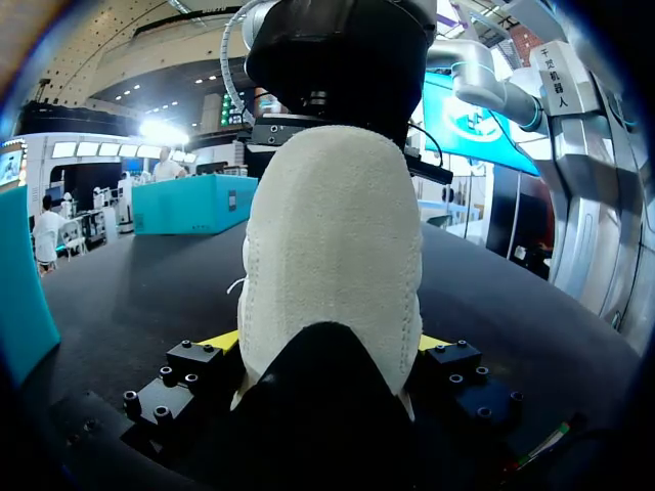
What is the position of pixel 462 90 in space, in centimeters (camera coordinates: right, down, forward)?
(32.0, -37.5, 32.4)

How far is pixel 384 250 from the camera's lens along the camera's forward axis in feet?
0.230

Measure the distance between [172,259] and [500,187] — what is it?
2.217m

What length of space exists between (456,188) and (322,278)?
4079mm

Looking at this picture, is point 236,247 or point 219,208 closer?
point 236,247

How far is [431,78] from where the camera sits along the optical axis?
40.86 inches

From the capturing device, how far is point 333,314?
6.8cm

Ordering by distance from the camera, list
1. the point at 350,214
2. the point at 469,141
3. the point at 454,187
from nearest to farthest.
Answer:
the point at 350,214, the point at 469,141, the point at 454,187

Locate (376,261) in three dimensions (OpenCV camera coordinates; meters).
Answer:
(0.017, 0.003, 0.070)

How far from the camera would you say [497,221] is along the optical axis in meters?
1.493

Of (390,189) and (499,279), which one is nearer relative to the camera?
(390,189)

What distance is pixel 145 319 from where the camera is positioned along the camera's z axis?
138 mm

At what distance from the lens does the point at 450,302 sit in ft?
0.658

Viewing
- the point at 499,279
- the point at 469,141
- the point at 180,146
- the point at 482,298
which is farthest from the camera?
the point at 180,146

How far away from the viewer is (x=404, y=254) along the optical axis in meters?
0.071

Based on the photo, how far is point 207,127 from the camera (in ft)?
15.123

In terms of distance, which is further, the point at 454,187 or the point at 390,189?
the point at 454,187

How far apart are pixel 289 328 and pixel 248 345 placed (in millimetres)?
22

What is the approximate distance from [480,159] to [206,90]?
6454mm

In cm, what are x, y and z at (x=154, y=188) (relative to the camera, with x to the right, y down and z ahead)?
(-43.7, -15.8, 40.7)

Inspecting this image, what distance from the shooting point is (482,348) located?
12.5 cm

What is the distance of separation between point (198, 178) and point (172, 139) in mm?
6323

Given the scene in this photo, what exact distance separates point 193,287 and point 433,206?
2274 millimetres
